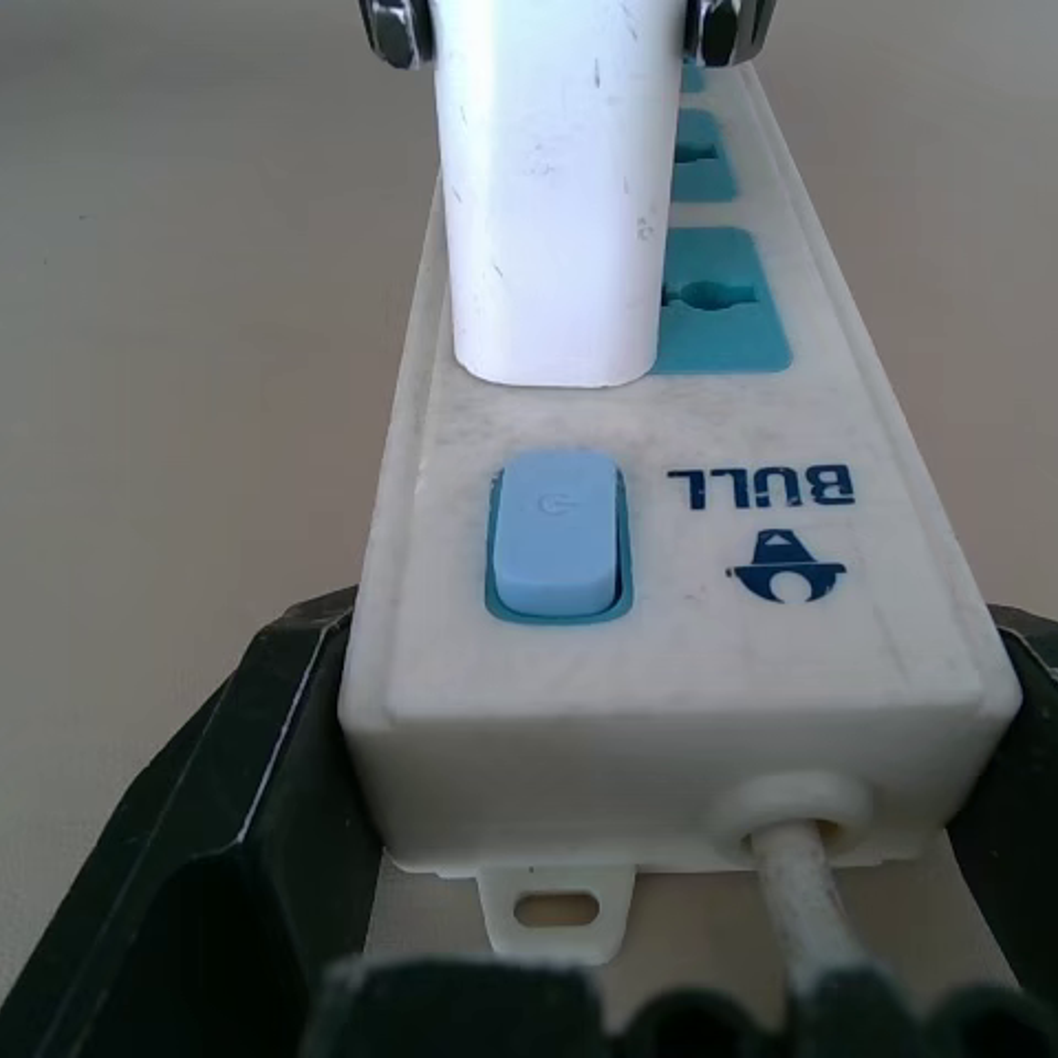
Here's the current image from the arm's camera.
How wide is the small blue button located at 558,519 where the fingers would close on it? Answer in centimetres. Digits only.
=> 1.0
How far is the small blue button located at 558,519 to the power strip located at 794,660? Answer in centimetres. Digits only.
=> 2.3
